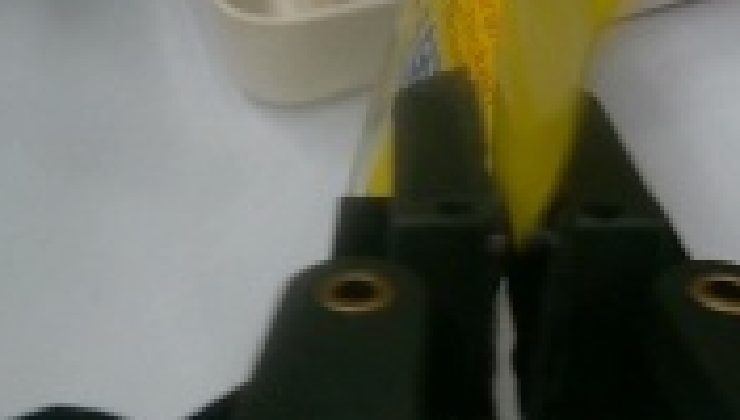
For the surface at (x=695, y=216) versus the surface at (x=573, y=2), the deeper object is the surface at (x=695, y=216).
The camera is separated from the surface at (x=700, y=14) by 12.8 inches.
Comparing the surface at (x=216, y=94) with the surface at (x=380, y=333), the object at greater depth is the surface at (x=216, y=94).
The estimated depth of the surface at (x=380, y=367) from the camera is 2.6 inches.
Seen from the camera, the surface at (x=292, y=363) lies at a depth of 2.6 inches.
